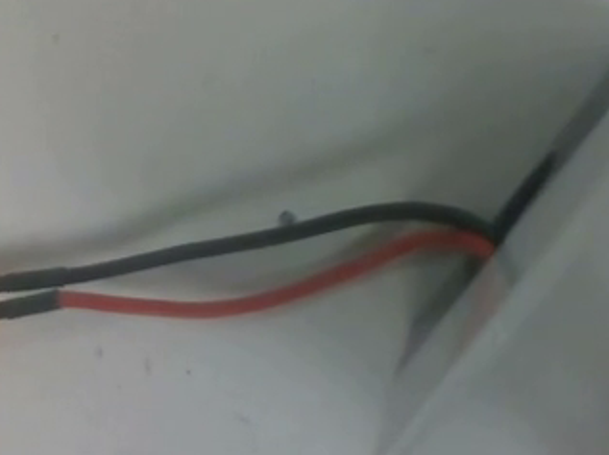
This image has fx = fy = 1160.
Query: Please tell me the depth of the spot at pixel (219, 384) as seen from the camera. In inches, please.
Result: 8.6 inches.
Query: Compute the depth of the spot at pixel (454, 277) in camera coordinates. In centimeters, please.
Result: 20.7 centimeters.
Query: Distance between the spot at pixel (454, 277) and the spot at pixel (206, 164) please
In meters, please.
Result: 0.049 meters.
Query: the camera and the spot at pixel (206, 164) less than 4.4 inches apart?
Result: No.
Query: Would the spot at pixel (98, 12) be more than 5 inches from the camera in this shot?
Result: Yes.
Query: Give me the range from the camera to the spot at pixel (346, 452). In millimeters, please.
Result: 218 millimeters.
